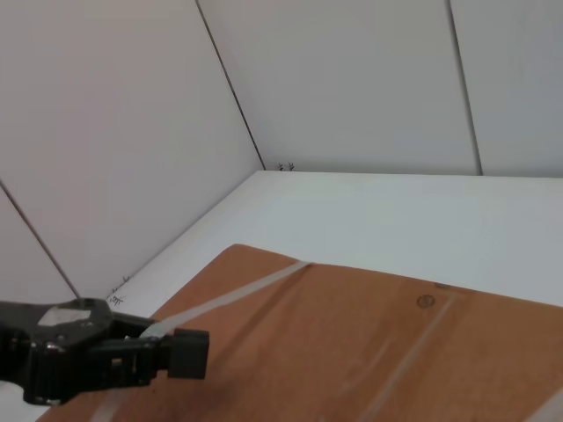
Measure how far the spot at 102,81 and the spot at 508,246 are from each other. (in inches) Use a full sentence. A straight line from the spot at 102,81 to the spot at 508,246 would be 22.1 in long.
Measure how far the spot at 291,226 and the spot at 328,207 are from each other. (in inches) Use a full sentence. A straight line from the spot at 291,226 to the spot at 328,207 would be 2.4 in long.
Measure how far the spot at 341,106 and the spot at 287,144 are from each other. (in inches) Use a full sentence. A straight line from the spot at 341,106 to the spot at 287,144 would be 6.6 in long.
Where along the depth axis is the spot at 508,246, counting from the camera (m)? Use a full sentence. Relative to the camera, the spot at 508,246 sits at a depth of 0.538 m.
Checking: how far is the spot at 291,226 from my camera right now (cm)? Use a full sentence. Relative to the camera, the spot at 291,226 sits at a depth of 75.9 cm.
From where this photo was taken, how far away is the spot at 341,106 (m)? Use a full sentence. The camera sees the spot at 341,106 at a depth of 0.775 m.
